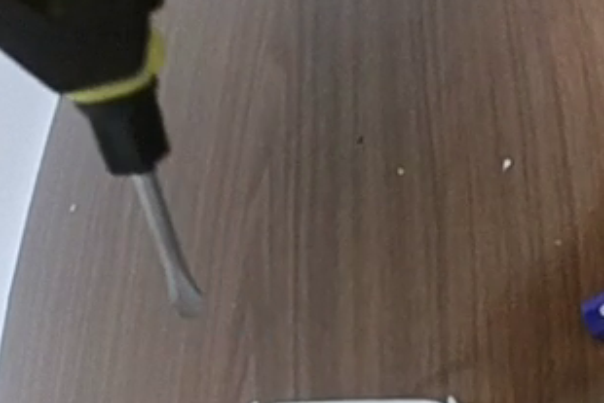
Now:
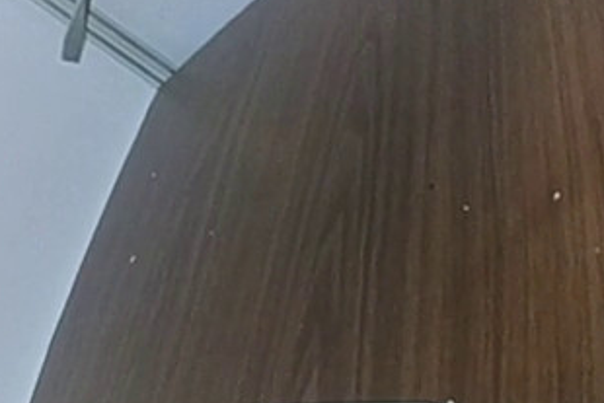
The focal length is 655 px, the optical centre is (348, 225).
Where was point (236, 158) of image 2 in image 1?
[161, 92]
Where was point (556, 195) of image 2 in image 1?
[506, 163]
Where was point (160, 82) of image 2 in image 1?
hidden
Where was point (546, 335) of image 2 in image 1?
[499, 350]
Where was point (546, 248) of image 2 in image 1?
[496, 233]
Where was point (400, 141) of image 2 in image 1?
[325, 78]
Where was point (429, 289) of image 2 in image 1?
[365, 273]
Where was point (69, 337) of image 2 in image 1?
[23, 294]
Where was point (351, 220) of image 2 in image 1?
[278, 177]
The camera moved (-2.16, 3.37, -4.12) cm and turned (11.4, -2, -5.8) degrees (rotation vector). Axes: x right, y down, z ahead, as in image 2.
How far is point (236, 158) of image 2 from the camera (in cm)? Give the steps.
In image 1: (161, 92)
Lens distortion: too large to triangulate
Depth ~ 46.6 cm
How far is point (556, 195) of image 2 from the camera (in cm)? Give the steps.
In image 1: (506, 163)
Lens distortion: too large to triangulate
Depth ~ 22.0 cm
